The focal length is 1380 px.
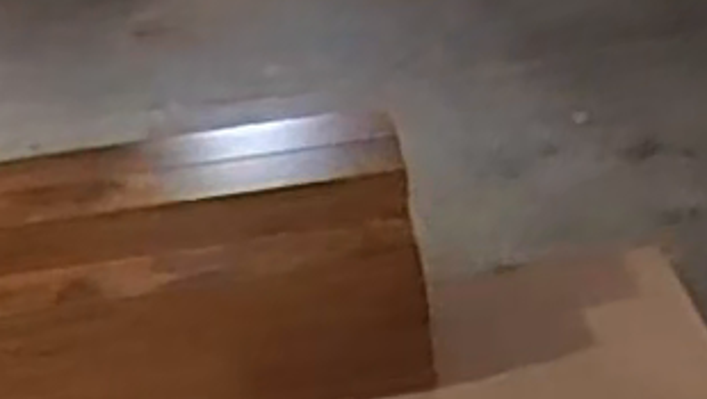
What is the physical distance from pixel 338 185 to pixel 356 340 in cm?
19.5

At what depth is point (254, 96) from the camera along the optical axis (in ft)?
9.305

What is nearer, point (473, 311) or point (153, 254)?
point (153, 254)

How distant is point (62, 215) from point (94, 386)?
0.220 metres

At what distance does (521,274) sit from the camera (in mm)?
2065

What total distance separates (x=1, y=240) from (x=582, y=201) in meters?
1.048

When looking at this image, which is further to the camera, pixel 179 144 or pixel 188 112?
pixel 188 112

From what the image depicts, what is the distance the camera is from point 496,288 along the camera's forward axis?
6.694 feet

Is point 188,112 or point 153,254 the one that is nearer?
point 153,254

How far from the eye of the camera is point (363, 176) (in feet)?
5.486

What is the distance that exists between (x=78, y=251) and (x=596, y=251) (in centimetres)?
87.0

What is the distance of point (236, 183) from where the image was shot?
5.510 feet

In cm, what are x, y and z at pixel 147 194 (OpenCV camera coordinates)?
(-24.8, -0.5, 165.2)

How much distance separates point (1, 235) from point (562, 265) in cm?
87.9

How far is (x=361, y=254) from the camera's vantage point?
1.653m

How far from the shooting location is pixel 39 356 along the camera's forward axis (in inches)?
63.99

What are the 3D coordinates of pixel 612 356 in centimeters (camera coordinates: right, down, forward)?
(34.3, 20.8, 187.0)

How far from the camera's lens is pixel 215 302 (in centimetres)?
165.3

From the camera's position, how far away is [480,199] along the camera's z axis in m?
2.370

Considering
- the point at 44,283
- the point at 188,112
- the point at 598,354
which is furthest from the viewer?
the point at 188,112

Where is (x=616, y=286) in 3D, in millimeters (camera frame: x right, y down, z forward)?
(385, 126, 2059)

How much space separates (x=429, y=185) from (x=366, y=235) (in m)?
0.777

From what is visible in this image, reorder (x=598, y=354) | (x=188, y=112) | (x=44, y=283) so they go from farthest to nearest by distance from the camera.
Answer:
1. (x=188, y=112)
2. (x=598, y=354)
3. (x=44, y=283)
